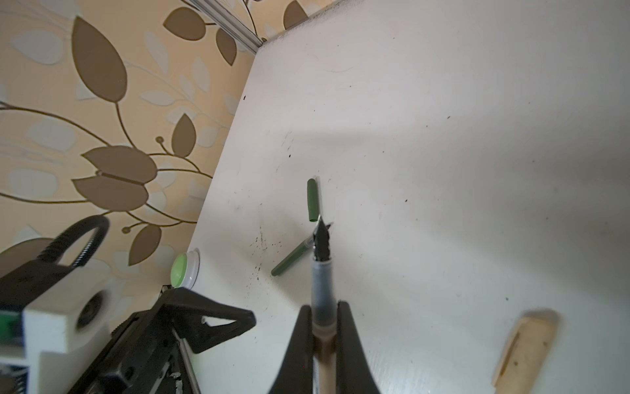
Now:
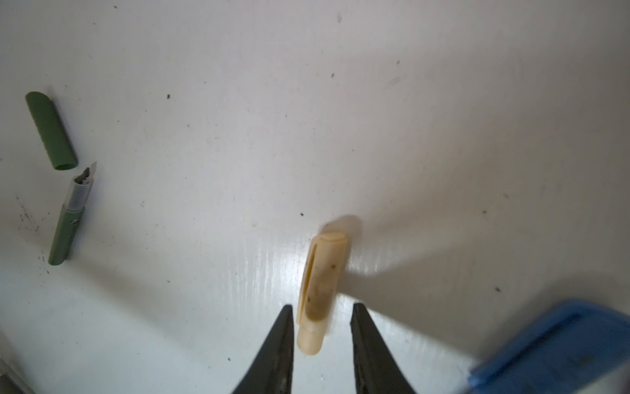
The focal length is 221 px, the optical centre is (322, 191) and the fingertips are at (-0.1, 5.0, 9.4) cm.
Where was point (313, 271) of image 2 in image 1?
[520, 343]
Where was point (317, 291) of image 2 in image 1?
[527, 358]
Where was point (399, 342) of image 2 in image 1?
out of view
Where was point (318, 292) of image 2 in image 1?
[528, 359]
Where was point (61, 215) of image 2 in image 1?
[298, 247]
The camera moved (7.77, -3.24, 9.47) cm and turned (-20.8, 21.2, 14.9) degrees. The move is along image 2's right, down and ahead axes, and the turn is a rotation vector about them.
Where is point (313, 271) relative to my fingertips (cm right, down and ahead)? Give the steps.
Match in image 1: (520, 343)
Lens distortion: small
Corrected for the turn = (520, 343) rotated by (20.8, -21.2, -14.9) degrees = (406, 198)
Shift in x = 406 - 313 = 93 px
Pixels from centre = 406 - 322 = 84 px
Depth = (focal length * move right - pixels from centre * move ahead) / shift = (221 * 7.77 - 84 * 9.47) / 93 = (1717.17 - 795.48) / 93 = 921.69 / 93 = 9.9 cm
Right of the camera: about -0.4 cm
Down from the camera: about 3.4 cm
Offset = (right, down, depth) - fingertips = (-0.4, 3.4, 9.9) - (-0.1, 5.0, 9.4) = (-0.3, -1.6, 0.5) cm
Between the fingers? maybe
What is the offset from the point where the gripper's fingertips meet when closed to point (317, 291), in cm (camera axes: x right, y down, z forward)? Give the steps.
Match in image 1: (527, 358)
Lens distortion: small
Corrected for the turn = (527, 358) rotated by (20.8, -21.2, -14.9) degrees = (410, 206)
Shift in x = 410 - 317 = 93 px
Pixels from centre = 410 - 322 = 88 px
Depth = (focal length * move right - pixels from centre * move ahead) / shift = (221 * 7.77 - 88 * 9.47) / 93 = (1717.17 - 833.36) / 93 = 883.81 / 93 = 9.5 cm
Right of the camera: about -0.2 cm
Down from the camera: about 4.0 cm
Offset = (right, down, depth) - fingertips = (-0.2, 4.0, 9.5) - (-0.1, 5.0, 9.4) = (-0.1, -1.0, 0.1) cm
Between the fingers? maybe
